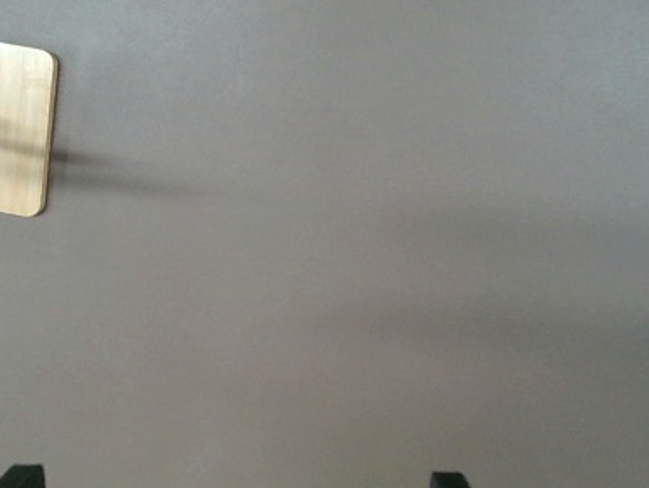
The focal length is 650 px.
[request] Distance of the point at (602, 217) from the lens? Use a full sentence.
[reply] In this image, the depth of the point at (602, 217) is roughly 0.655 m.
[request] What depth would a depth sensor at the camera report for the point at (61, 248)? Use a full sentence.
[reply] From where the picture was taken, the point at (61, 248) is about 0.641 m away.
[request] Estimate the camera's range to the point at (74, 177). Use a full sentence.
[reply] The z-distance from the camera to the point at (74, 177) is 0.628 m.
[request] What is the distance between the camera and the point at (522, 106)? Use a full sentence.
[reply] The camera is separated from the point at (522, 106) by 0.631 m.
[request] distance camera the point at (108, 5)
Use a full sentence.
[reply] The camera is separated from the point at (108, 5) by 0.597 m.
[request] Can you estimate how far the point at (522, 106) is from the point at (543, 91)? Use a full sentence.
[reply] The vector from the point at (543, 91) to the point at (522, 106) has a length of 0.024 m.
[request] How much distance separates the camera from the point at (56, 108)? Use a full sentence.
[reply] Relative to the camera, the point at (56, 108) sits at a depth of 0.614 m.
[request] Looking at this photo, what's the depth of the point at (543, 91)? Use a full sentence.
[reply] In camera coordinates, the point at (543, 91) has a depth of 0.629 m.
